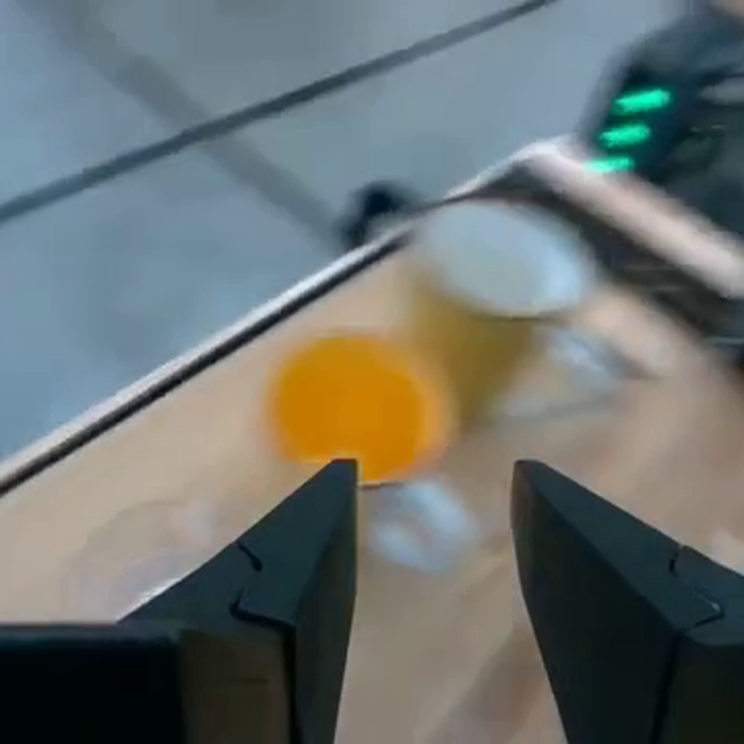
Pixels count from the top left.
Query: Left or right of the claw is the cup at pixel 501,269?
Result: The cup at pixel 501,269? right.
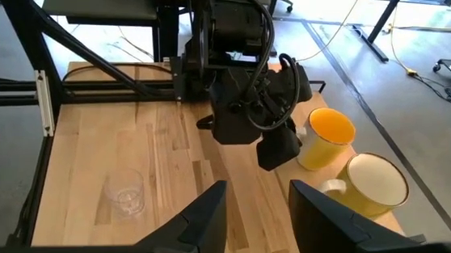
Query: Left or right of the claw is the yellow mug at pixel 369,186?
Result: The yellow mug at pixel 369,186? right.
